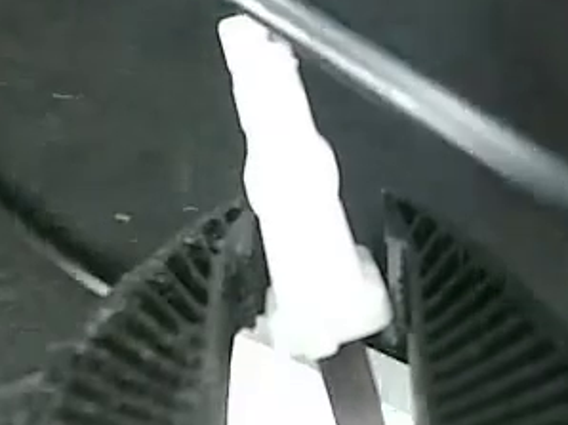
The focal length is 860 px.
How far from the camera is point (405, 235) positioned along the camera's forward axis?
0.125 meters

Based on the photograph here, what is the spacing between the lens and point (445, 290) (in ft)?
0.366

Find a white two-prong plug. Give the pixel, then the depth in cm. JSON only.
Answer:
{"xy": [290, 178], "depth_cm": 12.5}

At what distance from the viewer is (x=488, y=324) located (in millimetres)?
104

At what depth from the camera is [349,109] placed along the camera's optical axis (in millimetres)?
170

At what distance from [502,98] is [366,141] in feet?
0.093

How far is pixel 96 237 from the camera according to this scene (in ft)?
0.603

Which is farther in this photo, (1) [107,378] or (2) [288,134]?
(2) [288,134]

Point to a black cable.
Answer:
(399, 80)

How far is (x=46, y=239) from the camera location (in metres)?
0.185

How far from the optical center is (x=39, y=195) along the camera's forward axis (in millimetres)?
180

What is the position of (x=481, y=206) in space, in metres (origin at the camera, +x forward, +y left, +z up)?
(0.178, -0.041, 0.001)

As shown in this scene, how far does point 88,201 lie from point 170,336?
0.271 ft

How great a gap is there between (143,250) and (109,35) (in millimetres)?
46

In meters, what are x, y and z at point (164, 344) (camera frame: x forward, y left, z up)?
(0.103, 0.013, -0.015)

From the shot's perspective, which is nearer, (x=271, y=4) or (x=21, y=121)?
(x=271, y=4)

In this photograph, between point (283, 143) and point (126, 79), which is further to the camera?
point (126, 79)

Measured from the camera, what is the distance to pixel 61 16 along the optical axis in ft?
0.540
